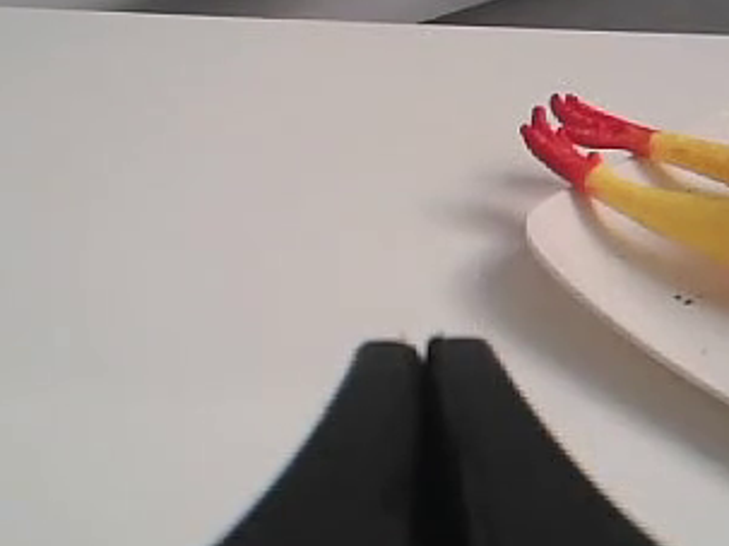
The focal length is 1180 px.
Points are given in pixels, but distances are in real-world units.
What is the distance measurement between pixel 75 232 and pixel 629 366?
0.222 m

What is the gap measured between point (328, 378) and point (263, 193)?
0.393ft

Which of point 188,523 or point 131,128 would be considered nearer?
point 188,523

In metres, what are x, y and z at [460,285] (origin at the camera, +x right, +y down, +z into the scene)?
(0.036, 0.004, 0.446)

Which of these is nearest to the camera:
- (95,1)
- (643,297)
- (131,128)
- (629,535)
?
(629,535)

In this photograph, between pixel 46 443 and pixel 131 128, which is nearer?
pixel 46 443

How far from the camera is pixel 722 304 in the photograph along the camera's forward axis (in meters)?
0.432

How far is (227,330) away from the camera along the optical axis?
0.426 meters

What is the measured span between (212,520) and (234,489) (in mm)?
13

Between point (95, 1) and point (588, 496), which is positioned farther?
point (95, 1)

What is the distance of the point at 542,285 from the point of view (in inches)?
17.57

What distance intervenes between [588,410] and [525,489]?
1.020ft

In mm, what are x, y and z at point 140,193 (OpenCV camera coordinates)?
(-94, -34, 499)

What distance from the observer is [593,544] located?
79mm

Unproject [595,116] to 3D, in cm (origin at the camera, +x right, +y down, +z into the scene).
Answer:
(9.9, -6.7, 50.0)

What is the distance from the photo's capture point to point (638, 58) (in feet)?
1.971

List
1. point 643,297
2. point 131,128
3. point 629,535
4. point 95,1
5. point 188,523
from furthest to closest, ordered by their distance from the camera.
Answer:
point 95,1, point 131,128, point 643,297, point 188,523, point 629,535

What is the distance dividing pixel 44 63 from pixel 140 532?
32.3cm

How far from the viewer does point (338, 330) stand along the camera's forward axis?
0.425 m

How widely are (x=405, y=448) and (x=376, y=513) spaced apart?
0.037 feet

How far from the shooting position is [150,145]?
20.97 inches

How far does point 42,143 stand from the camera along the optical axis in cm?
53.6

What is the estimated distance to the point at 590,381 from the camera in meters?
0.402
